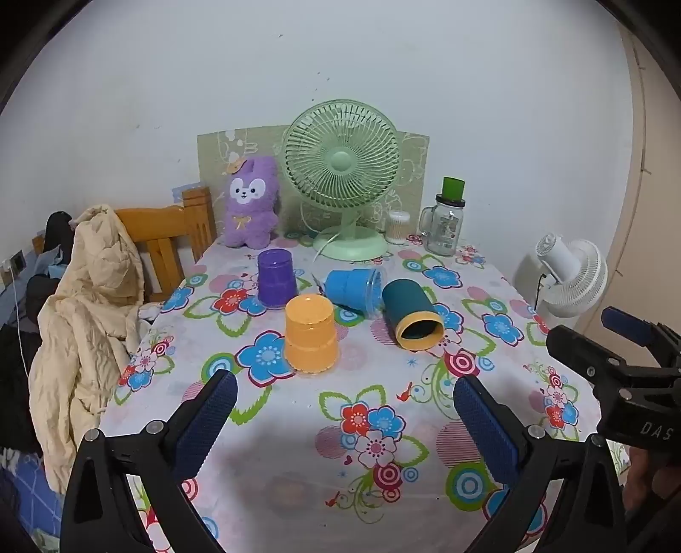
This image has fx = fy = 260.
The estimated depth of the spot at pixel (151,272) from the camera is 0.68 meters.
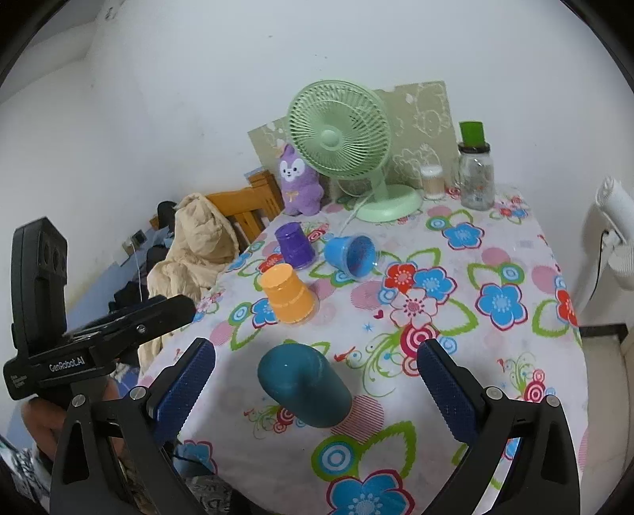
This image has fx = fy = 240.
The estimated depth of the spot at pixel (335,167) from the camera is 0.46 meters.
